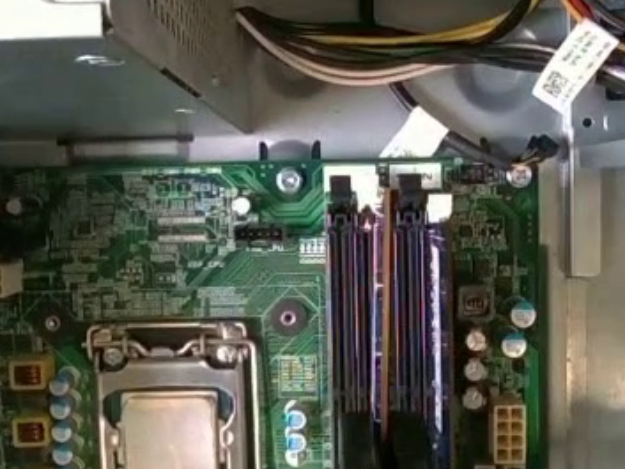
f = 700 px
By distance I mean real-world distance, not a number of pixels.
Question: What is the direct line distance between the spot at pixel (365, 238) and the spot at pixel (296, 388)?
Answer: roughly 5.3 cm

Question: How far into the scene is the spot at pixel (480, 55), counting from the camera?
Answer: roughly 21.5 cm

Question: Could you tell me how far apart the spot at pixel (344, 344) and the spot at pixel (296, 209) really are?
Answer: roughly 4.5 cm

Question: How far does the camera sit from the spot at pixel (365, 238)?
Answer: roughly 21.5 cm

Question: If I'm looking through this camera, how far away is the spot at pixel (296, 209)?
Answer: roughly 22.1 cm

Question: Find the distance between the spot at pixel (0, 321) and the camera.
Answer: roughly 22.4 cm

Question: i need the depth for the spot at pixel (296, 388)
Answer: roughly 22.5 cm

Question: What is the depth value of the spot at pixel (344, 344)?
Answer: roughly 21.8 cm

